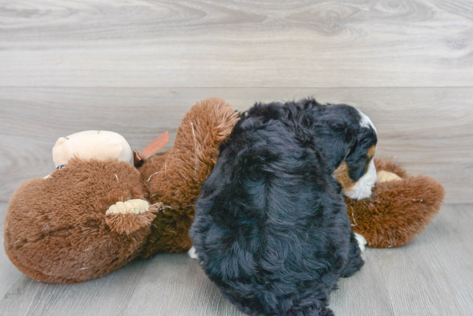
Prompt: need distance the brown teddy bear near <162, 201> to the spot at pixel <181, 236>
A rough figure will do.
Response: 0.07 metres or so.

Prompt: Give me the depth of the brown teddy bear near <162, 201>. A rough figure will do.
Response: I'd estimate 0.76 metres.

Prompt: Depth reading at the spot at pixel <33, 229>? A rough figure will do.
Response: That's 0.69 metres.

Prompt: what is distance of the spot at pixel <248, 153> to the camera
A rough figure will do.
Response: Roughly 0.67 metres from the viewpoint.

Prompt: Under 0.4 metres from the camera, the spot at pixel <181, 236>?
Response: no

